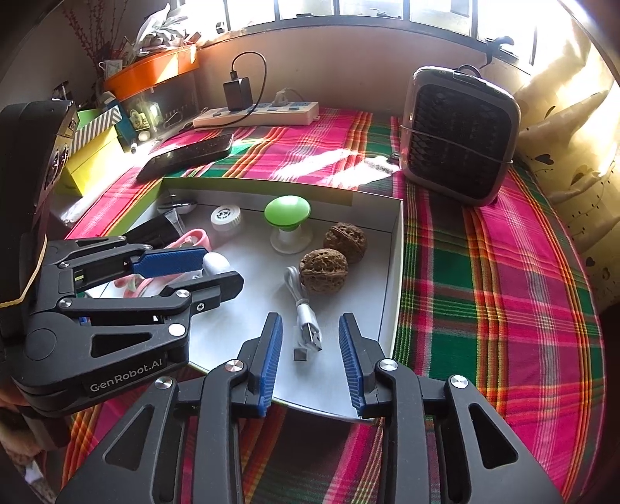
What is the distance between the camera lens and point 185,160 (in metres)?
0.290

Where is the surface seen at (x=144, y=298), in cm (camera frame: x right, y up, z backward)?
(-7.4, -1.7, -8.9)

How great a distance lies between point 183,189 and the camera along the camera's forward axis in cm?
21.9

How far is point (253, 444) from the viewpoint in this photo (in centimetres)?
10.2

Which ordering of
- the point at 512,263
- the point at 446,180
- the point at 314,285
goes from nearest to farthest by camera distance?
the point at 314,285, the point at 512,263, the point at 446,180

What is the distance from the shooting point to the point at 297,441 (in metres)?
0.103

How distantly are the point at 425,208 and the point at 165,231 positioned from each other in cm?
24.2

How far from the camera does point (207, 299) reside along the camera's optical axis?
4.68 inches

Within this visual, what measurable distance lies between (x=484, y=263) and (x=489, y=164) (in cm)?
9.3

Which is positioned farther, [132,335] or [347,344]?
[347,344]

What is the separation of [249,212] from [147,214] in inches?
4.50

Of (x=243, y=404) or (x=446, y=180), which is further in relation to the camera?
(x=446, y=180)

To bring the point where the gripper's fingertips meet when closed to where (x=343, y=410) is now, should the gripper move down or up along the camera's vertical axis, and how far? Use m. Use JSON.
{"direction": "down", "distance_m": 0.045}

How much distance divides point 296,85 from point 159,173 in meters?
0.362

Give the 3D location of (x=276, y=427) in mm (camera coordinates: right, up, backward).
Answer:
(-17, -93, -109)

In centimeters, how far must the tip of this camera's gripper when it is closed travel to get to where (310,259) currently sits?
4.0

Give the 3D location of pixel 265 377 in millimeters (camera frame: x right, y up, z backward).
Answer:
(-14, -40, -73)

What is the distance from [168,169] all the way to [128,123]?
40.0 centimetres

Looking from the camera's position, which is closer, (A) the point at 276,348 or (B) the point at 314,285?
(A) the point at 276,348

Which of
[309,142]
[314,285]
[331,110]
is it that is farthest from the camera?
[331,110]

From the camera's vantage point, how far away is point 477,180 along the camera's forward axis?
0.178 m

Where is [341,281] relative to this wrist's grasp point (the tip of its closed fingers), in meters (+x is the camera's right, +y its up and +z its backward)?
(0.020, 0.023, -0.018)

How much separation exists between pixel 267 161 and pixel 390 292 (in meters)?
0.224

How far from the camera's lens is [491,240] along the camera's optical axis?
181 millimetres

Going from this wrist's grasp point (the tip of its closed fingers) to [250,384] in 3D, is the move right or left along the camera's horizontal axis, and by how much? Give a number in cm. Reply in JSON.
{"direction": "left", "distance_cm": 2.1}

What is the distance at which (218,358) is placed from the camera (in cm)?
13.3

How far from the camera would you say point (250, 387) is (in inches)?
2.78
